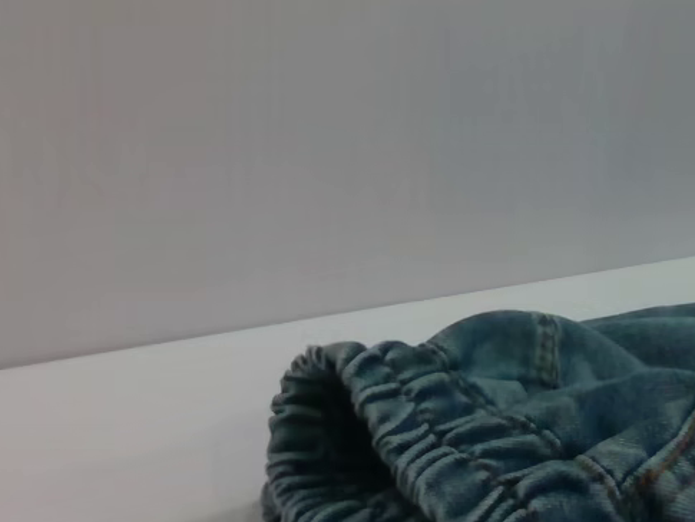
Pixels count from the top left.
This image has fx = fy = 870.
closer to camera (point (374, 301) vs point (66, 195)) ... Point (66, 195).
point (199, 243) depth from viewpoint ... 36.4 centimeters.
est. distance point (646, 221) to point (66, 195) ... 29.7 centimeters.
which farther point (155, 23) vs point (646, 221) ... Point (646, 221).
